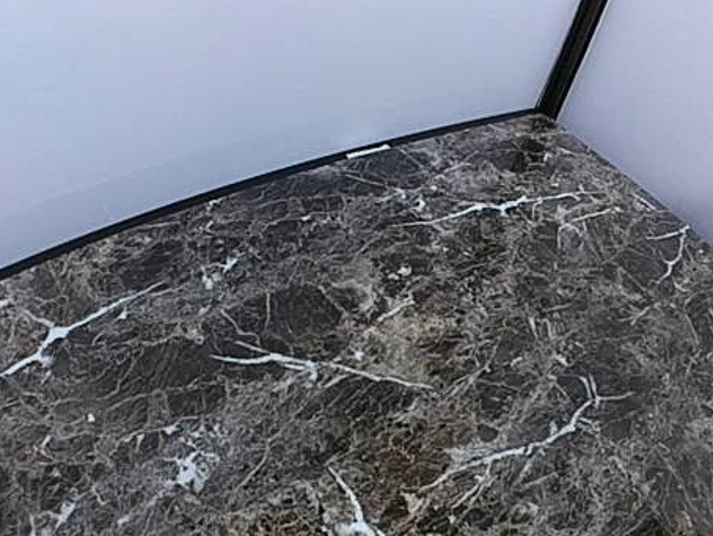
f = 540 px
true distance the spot at column 294, row 445 to the spot at column 396, row 80 = 44.8 centimeters
straight-line distance the spot at column 211, row 142 to the spot at column 592, row 334 = 41.8 centimeters
the spot at column 553, row 170 depth (from camera) = 68.7 centimeters
depth reading for the spot at column 85, row 217 = 47.2 centimeters
depth margin the spot at column 396, row 80 over the spot at column 592, row 334 = 14.5 centimeters
farther object (the spot at column 294, row 445 | the spot at column 211, row 142) = the spot at column 211, row 142
the spot at column 517, row 525 ↔ the spot at column 553, row 170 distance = 49.4 centimeters
